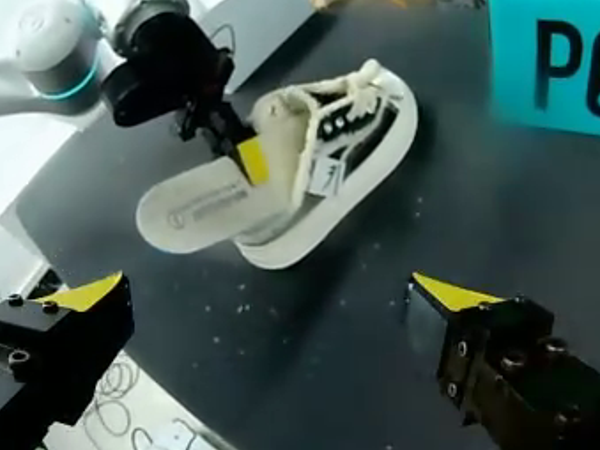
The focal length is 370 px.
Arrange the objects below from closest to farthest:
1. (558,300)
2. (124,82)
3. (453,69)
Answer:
(558,300) → (124,82) → (453,69)

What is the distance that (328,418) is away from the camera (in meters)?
0.26

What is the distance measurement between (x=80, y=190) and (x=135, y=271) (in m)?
0.27

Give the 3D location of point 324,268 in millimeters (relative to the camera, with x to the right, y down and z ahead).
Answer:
(22, 39, 337)

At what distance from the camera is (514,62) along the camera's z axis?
0.29m

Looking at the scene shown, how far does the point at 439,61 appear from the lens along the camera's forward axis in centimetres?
45.4

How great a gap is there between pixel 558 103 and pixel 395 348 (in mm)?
279

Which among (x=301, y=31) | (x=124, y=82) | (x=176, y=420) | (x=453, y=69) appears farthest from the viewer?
(x=176, y=420)

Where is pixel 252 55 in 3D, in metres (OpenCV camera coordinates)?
(-0.080, -0.286, 0.586)

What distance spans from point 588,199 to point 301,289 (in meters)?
0.28

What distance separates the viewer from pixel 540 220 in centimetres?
28.3

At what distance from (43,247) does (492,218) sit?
2.046ft

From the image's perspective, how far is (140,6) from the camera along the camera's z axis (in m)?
0.29

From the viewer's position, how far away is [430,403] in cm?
23.8

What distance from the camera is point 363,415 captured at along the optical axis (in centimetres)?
25.0

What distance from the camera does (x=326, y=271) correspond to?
1.098 ft

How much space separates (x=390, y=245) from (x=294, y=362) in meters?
0.13

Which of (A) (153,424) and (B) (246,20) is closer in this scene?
(B) (246,20)

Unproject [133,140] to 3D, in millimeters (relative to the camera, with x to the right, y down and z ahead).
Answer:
(-294, -141, 603)

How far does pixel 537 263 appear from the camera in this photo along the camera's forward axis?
0.869ft

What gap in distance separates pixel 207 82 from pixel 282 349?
238mm

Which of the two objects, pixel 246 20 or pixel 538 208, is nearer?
pixel 538 208

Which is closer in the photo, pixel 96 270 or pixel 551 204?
pixel 551 204
